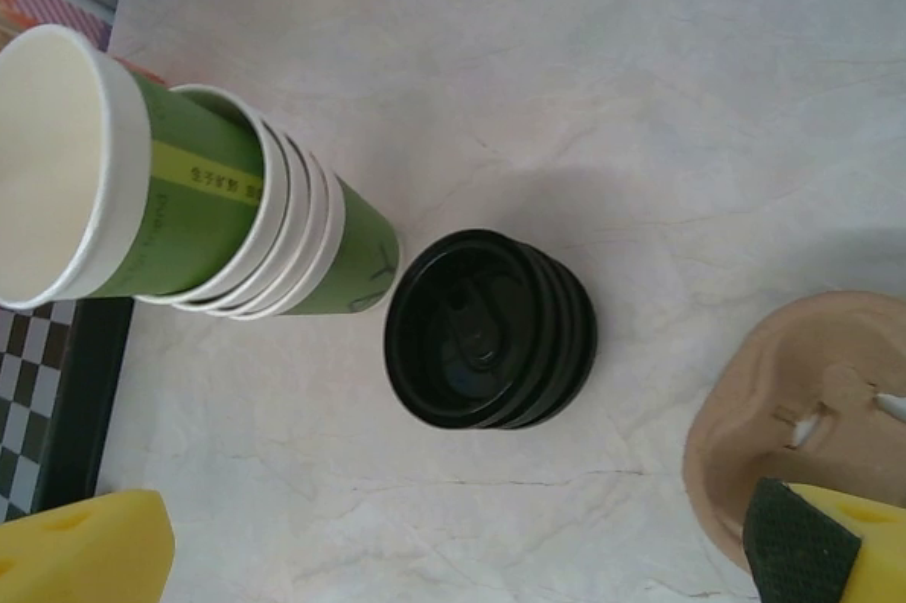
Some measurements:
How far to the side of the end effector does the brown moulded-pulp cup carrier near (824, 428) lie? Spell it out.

right: fourteen centimetres

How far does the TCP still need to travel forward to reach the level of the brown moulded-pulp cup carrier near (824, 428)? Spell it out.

twelve centimetres

